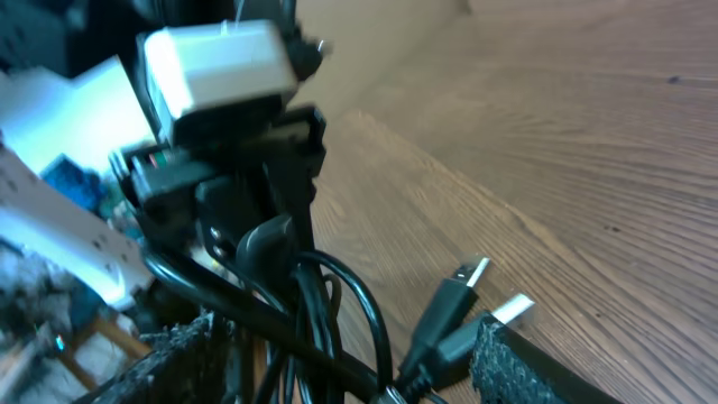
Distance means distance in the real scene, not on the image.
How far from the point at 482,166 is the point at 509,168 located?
0.130 feet

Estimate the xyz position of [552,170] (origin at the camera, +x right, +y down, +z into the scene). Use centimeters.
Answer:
(21.2, -3.3, 39.0)

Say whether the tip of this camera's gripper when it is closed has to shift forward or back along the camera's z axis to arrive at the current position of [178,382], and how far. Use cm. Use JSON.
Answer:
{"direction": "back", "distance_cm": 2.7}

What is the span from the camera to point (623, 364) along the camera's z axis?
0.769ft

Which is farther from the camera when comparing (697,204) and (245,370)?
(245,370)

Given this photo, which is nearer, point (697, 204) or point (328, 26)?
point (697, 204)

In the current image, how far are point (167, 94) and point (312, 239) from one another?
0.09 metres

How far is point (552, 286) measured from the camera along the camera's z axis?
29.9 cm

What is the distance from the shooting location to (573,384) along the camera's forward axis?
0.198 feet

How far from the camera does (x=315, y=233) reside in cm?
61.9

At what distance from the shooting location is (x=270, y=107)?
0.13 m

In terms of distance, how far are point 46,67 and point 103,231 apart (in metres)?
0.25

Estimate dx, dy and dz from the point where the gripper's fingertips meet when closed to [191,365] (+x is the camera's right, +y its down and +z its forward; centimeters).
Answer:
(-3.3, -0.2, -2.3)

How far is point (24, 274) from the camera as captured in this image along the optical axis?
1.34 meters

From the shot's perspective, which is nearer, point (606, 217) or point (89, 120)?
point (606, 217)

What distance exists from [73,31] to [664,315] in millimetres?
389

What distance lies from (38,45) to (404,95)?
2.310 feet

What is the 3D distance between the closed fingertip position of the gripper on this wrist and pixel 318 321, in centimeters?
4.7

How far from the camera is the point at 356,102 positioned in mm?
1000

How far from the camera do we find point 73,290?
1.45 m

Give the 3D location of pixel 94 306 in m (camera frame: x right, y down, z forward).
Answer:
(-1.093, 0.446, 1.508)

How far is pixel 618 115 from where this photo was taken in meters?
0.39

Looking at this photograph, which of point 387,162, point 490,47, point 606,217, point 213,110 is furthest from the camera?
point 490,47

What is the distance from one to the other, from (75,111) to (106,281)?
2.74 metres

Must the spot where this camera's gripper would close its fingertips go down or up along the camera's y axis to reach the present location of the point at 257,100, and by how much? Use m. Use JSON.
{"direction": "up", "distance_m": 0.067}

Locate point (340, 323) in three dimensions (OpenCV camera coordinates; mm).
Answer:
(-18, 144, 424)

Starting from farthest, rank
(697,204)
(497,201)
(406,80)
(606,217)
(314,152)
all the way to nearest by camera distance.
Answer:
(406,80) > (497,201) > (606,217) > (697,204) > (314,152)
